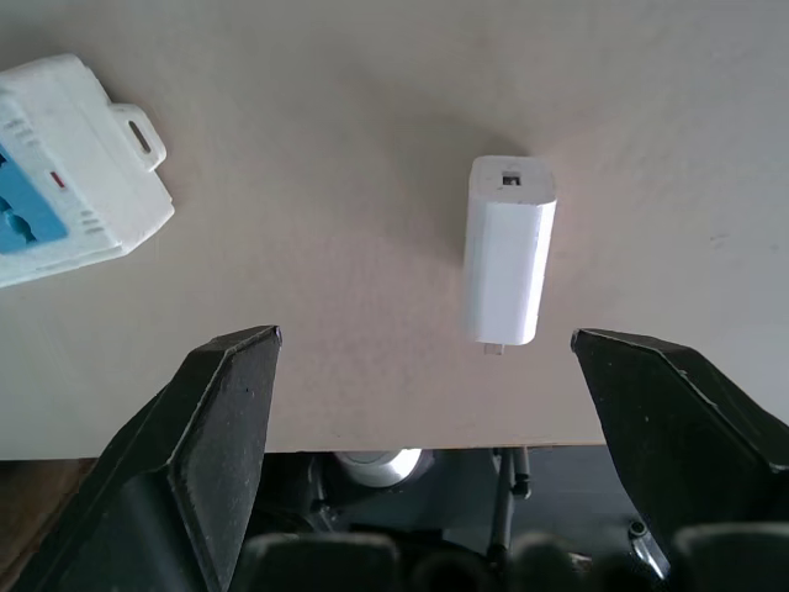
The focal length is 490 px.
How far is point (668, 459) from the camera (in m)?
0.073
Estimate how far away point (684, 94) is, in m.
0.145
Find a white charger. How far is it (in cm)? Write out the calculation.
Pixel: (511, 188)
Opposite edges: (465, 252), (546, 257)
Size in the image = sqrt((546 - 465)^2 + (257 - 252)^2) = 81 px
Real size: about 2.3 cm
Depth = focal length * real size / size in the image = 490 * 2.3 / 81 = 13.9 cm
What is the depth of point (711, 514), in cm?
6.5
